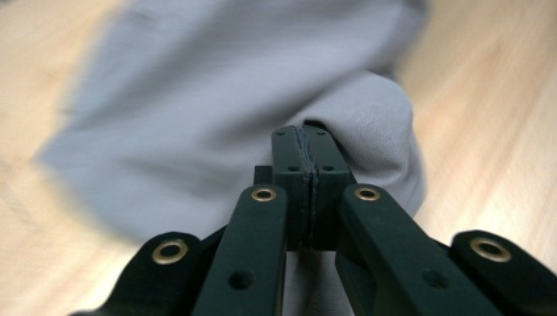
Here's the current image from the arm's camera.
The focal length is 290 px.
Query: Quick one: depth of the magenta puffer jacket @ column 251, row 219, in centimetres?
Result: not visible
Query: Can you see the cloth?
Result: yep
